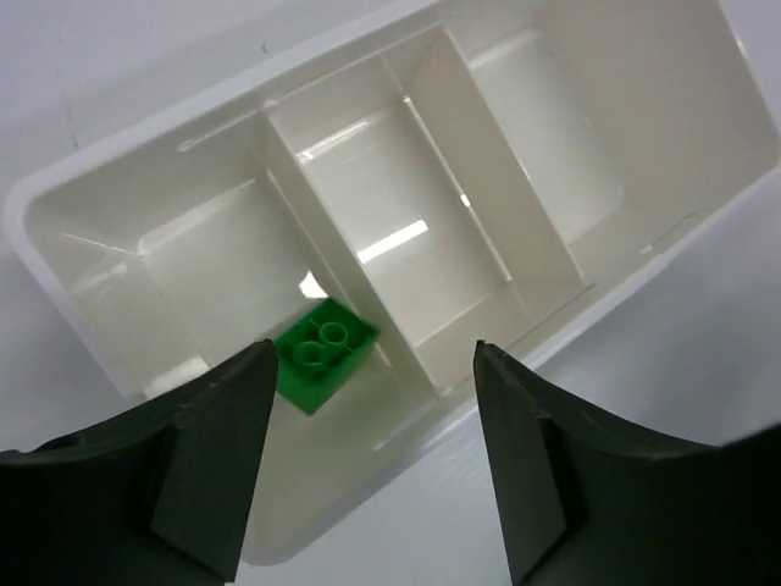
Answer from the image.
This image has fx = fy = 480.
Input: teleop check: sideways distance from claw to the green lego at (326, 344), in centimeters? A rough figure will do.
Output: left 2 centimeters
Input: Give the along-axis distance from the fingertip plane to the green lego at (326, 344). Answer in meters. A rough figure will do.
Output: ~0.04 meters
